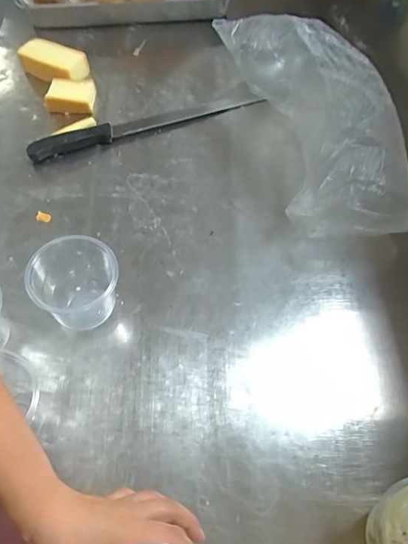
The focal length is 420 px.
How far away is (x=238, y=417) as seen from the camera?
17.32 inches

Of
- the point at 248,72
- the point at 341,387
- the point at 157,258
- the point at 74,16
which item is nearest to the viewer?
the point at 341,387

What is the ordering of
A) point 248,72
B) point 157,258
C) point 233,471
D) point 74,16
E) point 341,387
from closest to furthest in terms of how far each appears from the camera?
point 233,471, point 341,387, point 157,258, point 248,72, point 74,16

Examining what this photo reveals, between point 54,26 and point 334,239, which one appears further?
point 54,26

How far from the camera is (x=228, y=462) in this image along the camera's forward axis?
41.6 cm

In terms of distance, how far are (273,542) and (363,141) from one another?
1.420 ft

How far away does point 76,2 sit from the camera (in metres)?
0.76

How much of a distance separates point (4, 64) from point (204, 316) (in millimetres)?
620

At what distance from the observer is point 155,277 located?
1.733 feet

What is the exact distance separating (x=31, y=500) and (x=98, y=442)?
13.5 cm

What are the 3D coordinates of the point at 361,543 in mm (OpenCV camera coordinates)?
(158, 272, 416)

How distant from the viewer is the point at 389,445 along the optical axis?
0.44 meters

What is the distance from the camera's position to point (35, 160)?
621 mm

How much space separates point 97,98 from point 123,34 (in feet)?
0.61

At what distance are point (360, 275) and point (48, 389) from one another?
39.5 cm

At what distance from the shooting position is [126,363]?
468mm

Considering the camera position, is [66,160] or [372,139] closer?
[372,139]

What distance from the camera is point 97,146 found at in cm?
64.3

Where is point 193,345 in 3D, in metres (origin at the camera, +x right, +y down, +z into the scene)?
(-0.013, 0.085, 0.482)

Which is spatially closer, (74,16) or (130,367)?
(130,367)

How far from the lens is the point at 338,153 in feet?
1.67

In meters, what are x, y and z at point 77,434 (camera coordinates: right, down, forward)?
(-0.131, 0.168, 0.425)

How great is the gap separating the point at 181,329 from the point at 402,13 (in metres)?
0.81
